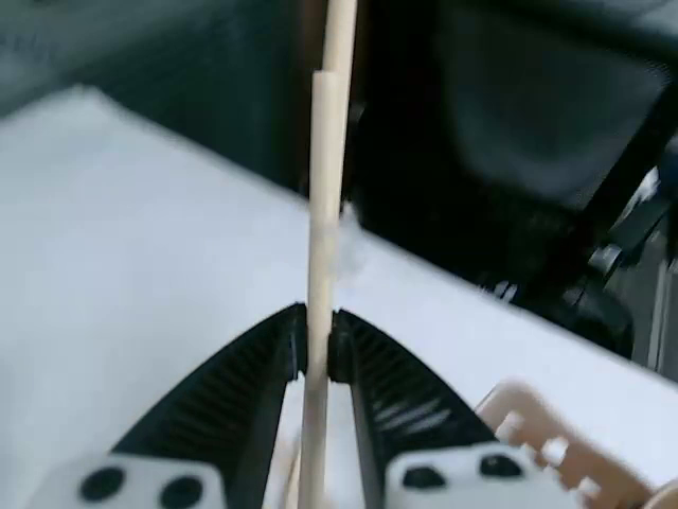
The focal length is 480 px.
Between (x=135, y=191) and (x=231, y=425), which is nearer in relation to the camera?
(x=231, y=425)

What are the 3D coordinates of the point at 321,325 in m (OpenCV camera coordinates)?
(-0.003, 0.021, 0.135)

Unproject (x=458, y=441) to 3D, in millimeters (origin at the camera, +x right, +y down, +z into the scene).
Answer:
(22, 34, 86)

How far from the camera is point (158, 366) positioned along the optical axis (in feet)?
1.378

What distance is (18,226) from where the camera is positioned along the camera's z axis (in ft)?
1.748

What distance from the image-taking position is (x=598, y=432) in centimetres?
40.3

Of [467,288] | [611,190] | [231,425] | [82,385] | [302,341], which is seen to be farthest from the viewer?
[611,190]

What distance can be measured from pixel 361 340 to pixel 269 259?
397 millimetres

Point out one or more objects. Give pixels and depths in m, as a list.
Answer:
- basket [529, 431]: 0.250 m

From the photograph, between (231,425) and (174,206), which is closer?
(231,425)

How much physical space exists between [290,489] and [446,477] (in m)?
0.315

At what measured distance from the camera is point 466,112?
2.282 feet

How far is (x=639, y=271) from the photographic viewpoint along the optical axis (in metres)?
1.411

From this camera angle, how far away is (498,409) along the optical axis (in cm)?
25.4

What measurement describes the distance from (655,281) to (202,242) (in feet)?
4.516

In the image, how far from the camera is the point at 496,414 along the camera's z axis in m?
0.254

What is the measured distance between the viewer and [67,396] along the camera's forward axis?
397 millimetres

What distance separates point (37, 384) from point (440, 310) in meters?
0.363
